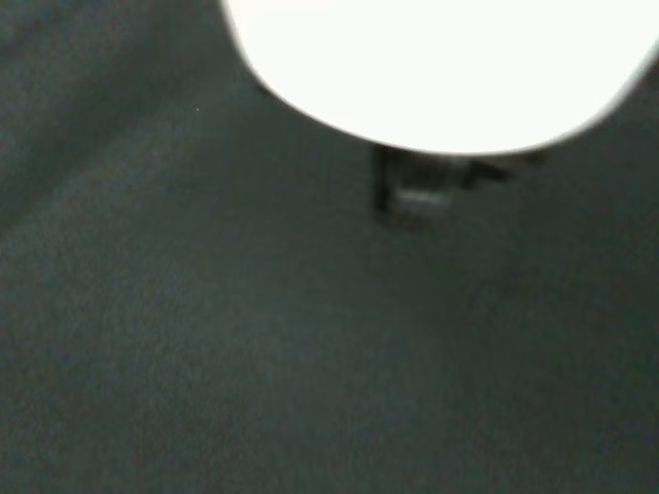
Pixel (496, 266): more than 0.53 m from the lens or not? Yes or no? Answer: no
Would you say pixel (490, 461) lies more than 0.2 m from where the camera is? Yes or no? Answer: yes
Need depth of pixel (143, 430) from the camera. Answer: 0.305 m
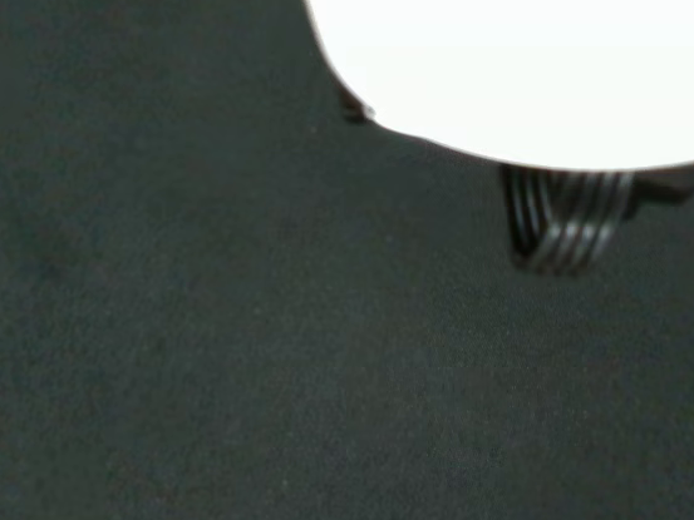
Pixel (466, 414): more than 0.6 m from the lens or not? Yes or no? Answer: no
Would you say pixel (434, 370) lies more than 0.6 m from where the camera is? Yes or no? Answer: no
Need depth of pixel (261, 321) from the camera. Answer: 0.261 m
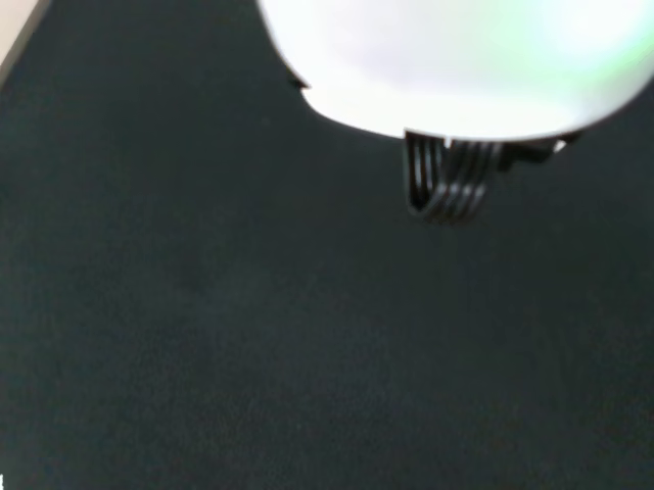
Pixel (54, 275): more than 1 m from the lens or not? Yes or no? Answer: no
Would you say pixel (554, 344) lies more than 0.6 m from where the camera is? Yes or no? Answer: no
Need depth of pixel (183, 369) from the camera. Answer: 0.386 m
